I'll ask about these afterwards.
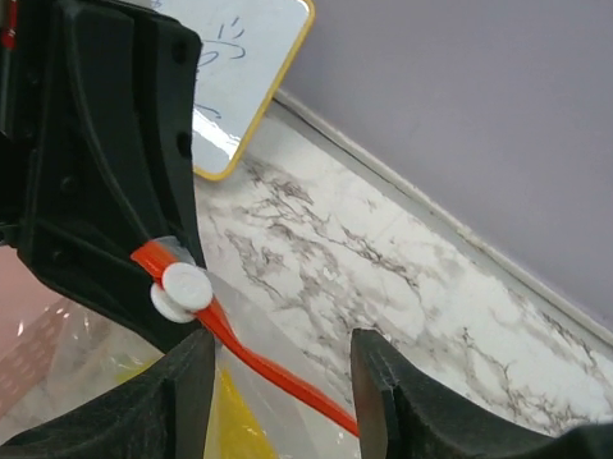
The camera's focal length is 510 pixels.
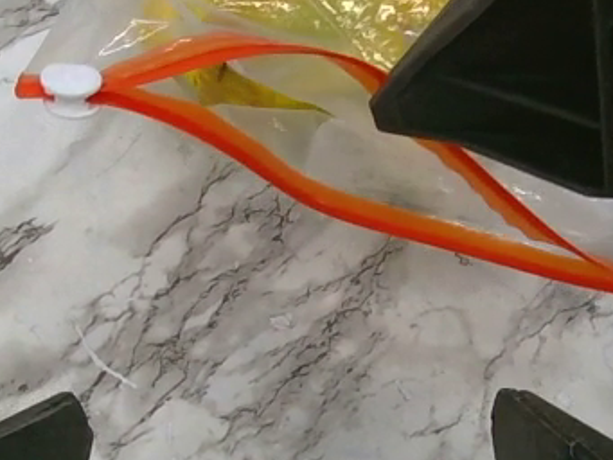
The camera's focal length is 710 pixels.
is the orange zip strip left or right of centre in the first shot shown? left
